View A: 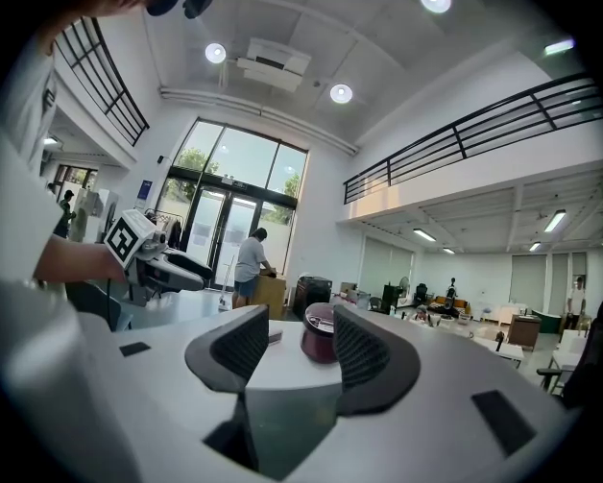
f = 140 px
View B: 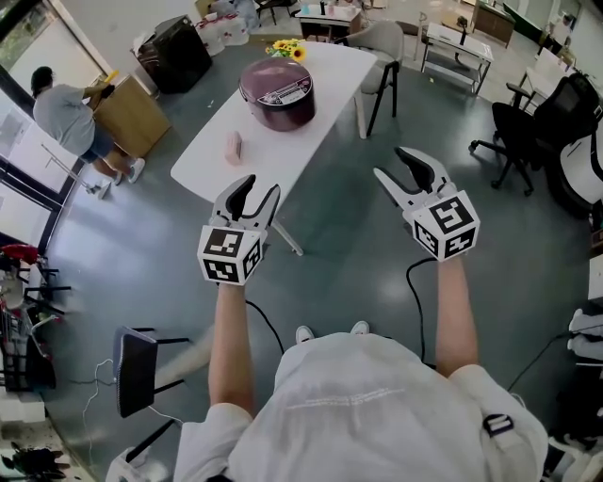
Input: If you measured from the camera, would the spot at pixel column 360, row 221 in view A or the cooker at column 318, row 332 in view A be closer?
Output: the cooker at column 318, row 332 in view A
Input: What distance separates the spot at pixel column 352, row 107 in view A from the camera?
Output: 3.14 m
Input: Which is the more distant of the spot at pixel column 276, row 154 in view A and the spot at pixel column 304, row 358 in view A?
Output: the spot at pixel column 276, row 154 in view A
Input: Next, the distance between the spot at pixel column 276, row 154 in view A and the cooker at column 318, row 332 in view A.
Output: 4.41 m
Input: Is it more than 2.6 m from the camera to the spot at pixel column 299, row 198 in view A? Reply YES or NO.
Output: YES
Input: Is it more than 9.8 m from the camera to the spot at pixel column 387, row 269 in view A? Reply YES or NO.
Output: NO
